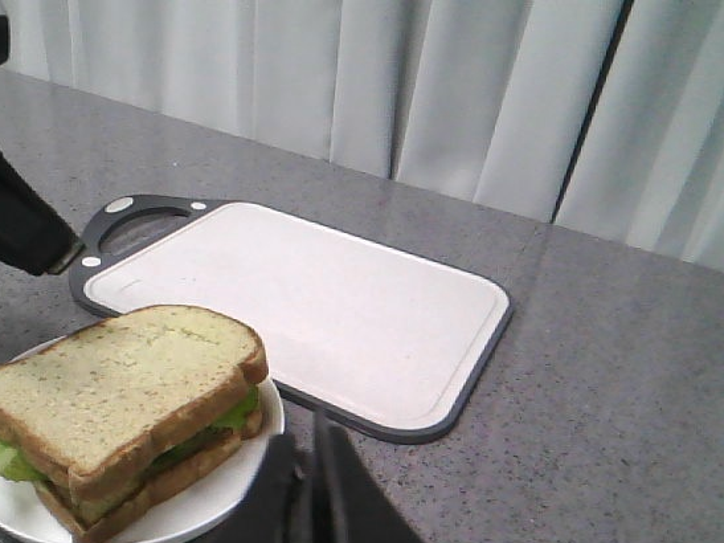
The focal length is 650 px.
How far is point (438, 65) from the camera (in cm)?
72.2
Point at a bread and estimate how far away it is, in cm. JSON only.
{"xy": [91, 407], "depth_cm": 32.3}
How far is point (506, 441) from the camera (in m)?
0.43
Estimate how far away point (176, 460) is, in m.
0.35
